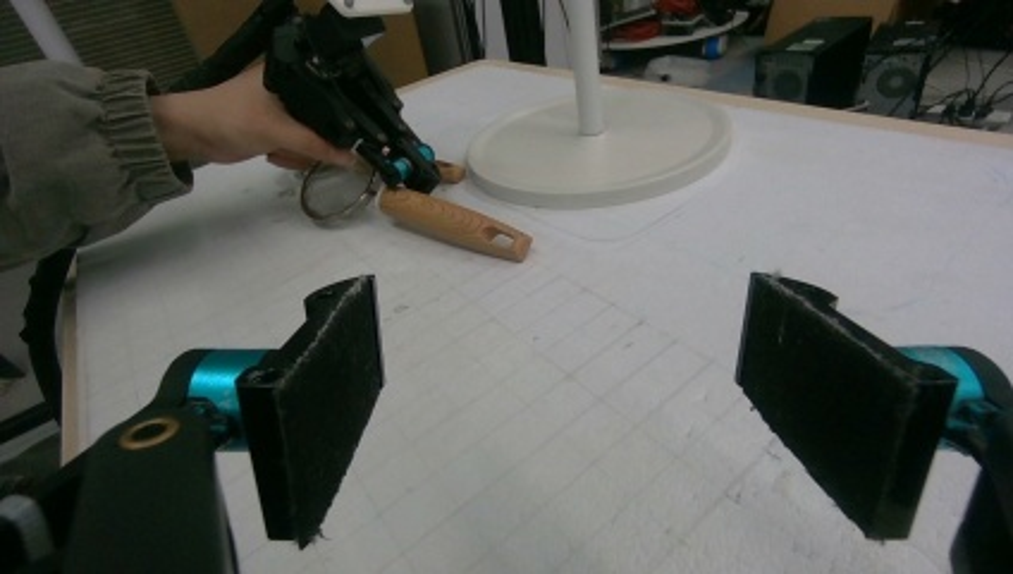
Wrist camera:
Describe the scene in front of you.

You are looking across a white table marked with faint grid lines, with your two black jaws open in the foreground. On the left, a person's hand is by another black gripper-like device, close to a wooden handle and a metal ring. Behind them are a round pale base with a white pole, and some dark boxes and cables beyond the table.

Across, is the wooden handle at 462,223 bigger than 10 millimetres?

yes

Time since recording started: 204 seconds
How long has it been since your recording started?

It has been 204 seconds since the recording started.

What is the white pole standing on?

The white pole is standing on a round, pale base on the table.

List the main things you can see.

I can see a white table, a wooden handle, a metal ring, a person's hand and sleeve, a black gripper-like device, a round pale base with a white pole, dark boxes, cables and my own black jaws.

